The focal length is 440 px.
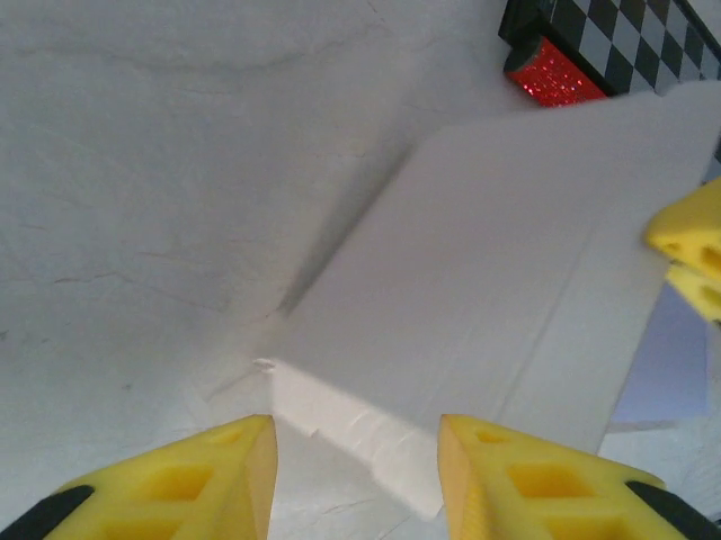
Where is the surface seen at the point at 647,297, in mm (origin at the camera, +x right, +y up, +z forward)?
(102, -9, 152)

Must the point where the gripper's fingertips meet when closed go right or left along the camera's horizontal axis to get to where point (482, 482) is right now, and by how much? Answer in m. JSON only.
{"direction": "right", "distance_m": 0.018}

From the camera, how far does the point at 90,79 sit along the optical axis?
0.757ft

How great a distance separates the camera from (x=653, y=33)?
1.478 feet

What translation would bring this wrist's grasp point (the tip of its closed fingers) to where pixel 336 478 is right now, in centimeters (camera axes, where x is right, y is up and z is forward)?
(-1.2, -10.1, 19.7)

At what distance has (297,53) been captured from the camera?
0.959ft

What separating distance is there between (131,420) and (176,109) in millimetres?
173

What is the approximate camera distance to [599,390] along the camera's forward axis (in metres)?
0.141

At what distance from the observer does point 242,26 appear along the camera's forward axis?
0.274 meters

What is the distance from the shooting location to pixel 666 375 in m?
0.490

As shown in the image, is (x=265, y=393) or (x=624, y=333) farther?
(x=265, y=393)

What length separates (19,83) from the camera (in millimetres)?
215

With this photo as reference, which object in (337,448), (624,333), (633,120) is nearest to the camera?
(624,333)

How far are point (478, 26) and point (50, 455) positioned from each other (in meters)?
0.429

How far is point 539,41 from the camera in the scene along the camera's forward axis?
36.3cm

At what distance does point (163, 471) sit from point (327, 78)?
0.285m

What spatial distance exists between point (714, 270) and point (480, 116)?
269 mm

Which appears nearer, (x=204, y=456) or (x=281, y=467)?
(x=204, y=456)

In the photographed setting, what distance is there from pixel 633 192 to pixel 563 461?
148 millimetres

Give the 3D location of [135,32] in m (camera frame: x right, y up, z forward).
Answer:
(-0.121, 0.133, 0.243)

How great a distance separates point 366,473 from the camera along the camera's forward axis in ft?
0.988

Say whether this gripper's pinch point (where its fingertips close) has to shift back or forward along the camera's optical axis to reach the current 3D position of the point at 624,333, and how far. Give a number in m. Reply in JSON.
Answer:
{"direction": "forward", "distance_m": 0.056}

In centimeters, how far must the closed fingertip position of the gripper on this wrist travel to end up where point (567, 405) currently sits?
8.5

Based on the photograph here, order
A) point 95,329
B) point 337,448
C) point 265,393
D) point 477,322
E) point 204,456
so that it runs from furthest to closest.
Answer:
point 337,448 > point 265,393 > point 95,329 > point 477,322 > point 204,456

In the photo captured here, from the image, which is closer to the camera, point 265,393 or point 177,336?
point 177,336

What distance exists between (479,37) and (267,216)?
0.840ft

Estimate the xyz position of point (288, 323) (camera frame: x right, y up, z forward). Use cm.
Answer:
(-4.0, -3.2, 27.1)
